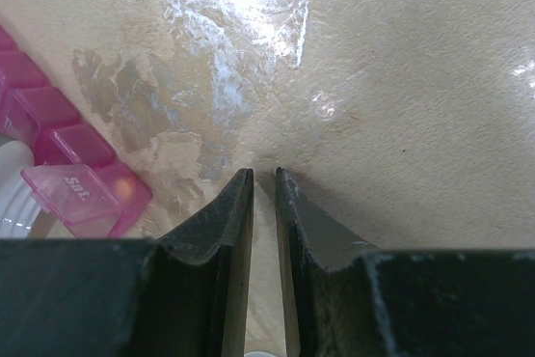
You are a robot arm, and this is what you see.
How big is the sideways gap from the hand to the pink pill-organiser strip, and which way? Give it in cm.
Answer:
The horizontal offset in the image from the tool tip to the pink pill-organiser strip is 7.5 centimeters to the left.
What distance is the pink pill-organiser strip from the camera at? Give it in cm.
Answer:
The camera is separated from the pink pill-organiser strip by 15.9 centimeters.
